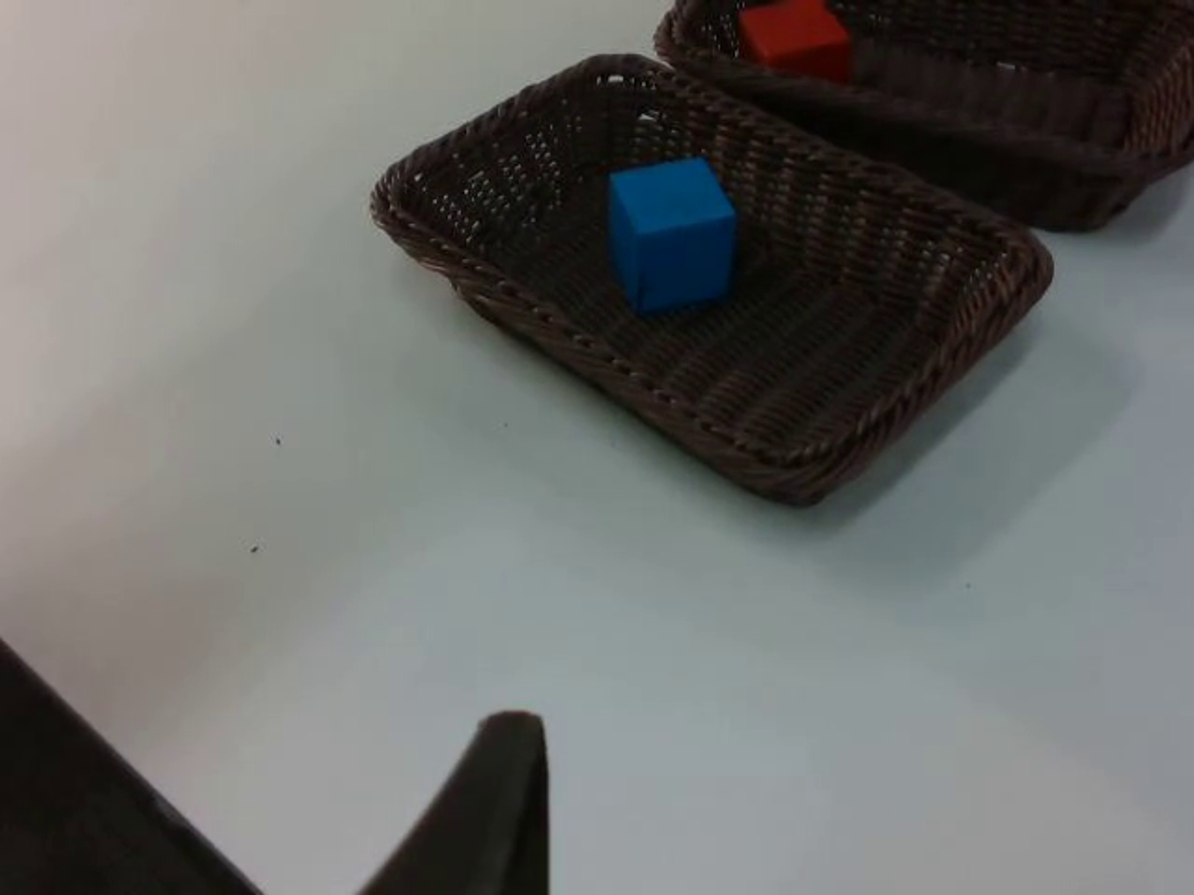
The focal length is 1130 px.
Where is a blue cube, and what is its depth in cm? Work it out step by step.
Pixel: (674, 222)
Opposite edges: (662, 165), (685, 305)
Size in the image = √((685 - 662)² + (305 - 165)²) = 142 px
Real size ≈ 6.9 cm
Distance from the camera = focal length · real size / size in the image = 1130 · 6.9 / 142 = 54.9 cm
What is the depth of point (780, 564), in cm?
48.2
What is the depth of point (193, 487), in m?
0.528
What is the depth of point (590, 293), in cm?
58.2
